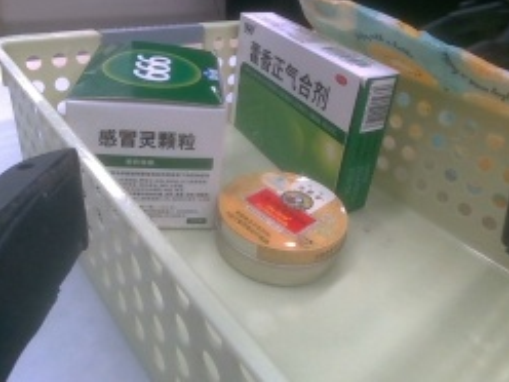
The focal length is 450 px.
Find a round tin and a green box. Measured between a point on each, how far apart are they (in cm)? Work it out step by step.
Round tin: pixel (282, 224), depth ~ 22.7 cm
Green box: pixel (315, 89), depth ~ 27.0 cm
Gap across the image ~ 7.7 cm
Depth gap = 27.0 - 22.7 = 4.3 cm
Distance = sqrt(gap across the image**2 + depth gap**2) = sqrt(7.7**2 + 4.3**2) = 8.8 cm
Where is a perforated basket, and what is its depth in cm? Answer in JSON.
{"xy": [421, 313], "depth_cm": 21.7}
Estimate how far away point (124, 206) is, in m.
0.13
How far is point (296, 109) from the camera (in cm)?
28.9
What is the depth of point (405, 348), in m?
0.20
